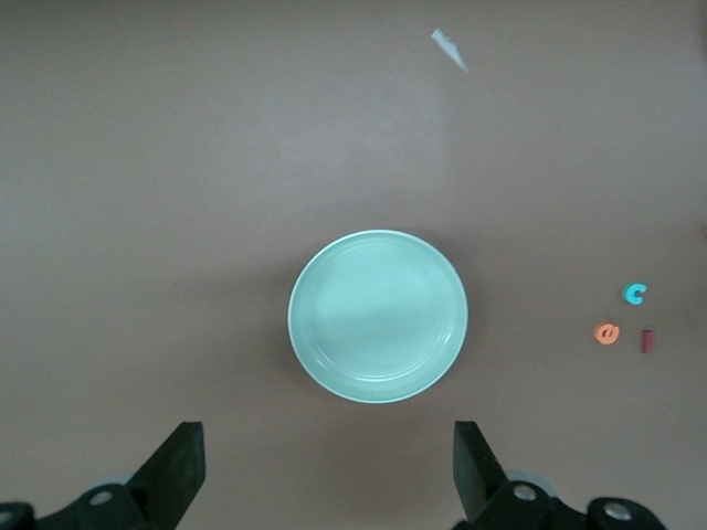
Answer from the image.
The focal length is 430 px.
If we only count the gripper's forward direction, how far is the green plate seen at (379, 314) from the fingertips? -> The forward distance from the fingertips along the approach axis to the green plate seen at (379, 314) is 33.0 centimetres.
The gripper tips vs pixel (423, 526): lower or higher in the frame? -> In the frame, the gripper tips appear higher than pixel (423, 526).
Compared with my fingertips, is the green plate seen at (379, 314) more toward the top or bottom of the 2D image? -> The green plate seen at (379, 314) is nearer the top of the 2D image than the fingertips.
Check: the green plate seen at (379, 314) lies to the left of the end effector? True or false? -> False.
